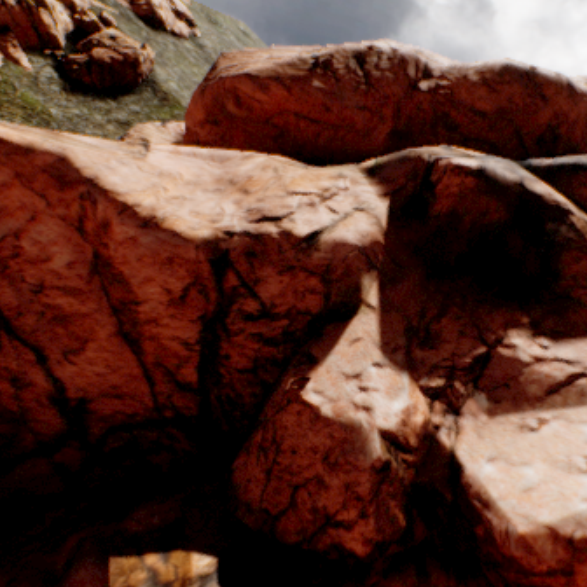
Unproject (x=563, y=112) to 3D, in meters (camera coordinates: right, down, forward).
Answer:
(11.24, -7.54, 22.09)

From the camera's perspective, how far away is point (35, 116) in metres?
51.6

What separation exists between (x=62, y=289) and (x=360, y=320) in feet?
30.1

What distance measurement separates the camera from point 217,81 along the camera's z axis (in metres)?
27.5

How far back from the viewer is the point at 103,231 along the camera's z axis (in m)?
17.5

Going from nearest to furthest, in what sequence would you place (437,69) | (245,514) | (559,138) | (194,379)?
(245,514) → (194,379) → (559,138) → (437,69)

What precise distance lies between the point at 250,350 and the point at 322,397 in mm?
3621

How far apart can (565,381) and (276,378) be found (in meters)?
8.32

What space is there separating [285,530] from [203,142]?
20.8m

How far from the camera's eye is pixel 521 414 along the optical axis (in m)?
14.3

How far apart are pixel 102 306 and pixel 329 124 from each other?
42.0ft

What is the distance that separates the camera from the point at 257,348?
17.0 metres

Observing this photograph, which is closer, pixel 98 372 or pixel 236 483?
pixel 236 483

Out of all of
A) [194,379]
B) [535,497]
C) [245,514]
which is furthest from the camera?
[194,379]

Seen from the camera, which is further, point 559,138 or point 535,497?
point 559,138

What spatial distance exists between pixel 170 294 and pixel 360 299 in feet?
18.5

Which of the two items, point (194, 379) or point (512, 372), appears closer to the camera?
point (512, 372)

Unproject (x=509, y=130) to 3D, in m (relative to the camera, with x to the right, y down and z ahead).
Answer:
(9.16, -6.93, 22.81)

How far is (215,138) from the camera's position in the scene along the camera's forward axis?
28.6m

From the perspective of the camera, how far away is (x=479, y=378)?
1513cm

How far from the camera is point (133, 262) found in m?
17.2

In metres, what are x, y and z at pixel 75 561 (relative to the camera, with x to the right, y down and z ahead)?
(-5.35, 6.75, 14.82)

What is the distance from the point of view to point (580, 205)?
1921 cm
